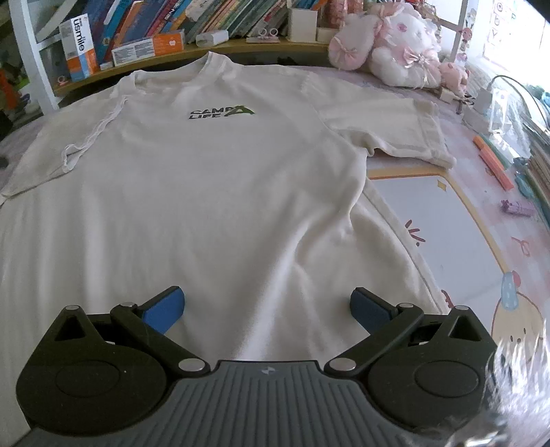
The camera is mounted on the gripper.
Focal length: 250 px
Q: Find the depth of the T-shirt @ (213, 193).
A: Approximately 198 mm
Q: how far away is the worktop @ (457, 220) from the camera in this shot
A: Approximately 189 mm
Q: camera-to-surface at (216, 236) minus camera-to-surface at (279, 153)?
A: Approximately -52 mm
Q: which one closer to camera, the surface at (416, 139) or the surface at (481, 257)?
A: The surface at (481, 257)
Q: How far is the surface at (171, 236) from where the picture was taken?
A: Approximately 173 mm
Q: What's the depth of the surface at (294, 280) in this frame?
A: Approximately 152 mm
